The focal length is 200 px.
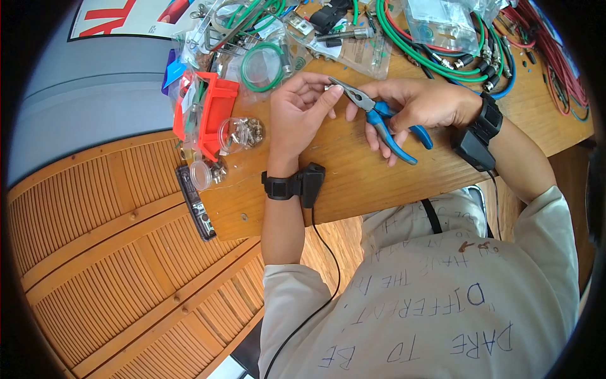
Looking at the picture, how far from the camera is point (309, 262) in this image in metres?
1.376

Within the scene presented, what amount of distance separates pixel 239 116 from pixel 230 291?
90.7cm

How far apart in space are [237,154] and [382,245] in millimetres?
370

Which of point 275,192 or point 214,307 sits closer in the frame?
point 275,192

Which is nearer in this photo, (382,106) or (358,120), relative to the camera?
(382,106)

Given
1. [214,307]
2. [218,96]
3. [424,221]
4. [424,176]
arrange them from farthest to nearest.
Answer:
[214,307] > [424,221] > [218,96] > [424,176]

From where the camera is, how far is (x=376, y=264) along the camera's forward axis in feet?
1.117

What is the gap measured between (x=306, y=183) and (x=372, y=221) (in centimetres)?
24.1

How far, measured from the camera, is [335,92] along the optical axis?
0.704 feet

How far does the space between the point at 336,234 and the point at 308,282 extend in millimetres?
923

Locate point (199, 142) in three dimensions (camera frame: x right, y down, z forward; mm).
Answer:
(-201, -102, 317)

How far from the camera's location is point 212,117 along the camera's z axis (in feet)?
1.008

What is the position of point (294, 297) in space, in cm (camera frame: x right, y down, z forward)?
(-2.0, 16.9, 29.7)

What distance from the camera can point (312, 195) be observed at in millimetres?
304

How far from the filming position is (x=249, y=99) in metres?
0.332

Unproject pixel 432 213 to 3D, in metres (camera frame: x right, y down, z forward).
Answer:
(0.269, 0.036, 0.353)

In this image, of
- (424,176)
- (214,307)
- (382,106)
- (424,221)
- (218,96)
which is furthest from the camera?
(214,307)

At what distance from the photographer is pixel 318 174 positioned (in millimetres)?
280

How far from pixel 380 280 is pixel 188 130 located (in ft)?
1.435

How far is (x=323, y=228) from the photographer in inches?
48.81

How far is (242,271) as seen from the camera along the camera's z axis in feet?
3.285

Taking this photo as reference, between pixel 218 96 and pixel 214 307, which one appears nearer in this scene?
pixel 218 96

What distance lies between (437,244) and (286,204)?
271 mm
